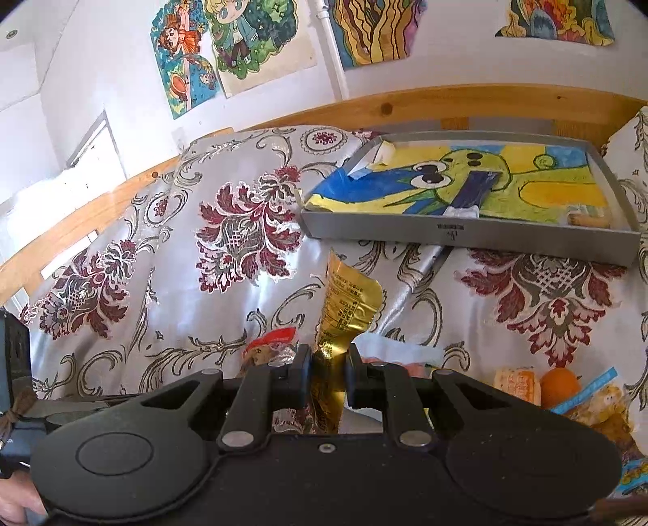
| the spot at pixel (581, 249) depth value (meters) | 0.184 |
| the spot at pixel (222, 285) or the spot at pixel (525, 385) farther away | spot at pixel (222, 285) |
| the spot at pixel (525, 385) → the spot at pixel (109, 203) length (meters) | 0.670 |
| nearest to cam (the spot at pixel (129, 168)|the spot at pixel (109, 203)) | spot at pixel (109, 203) |
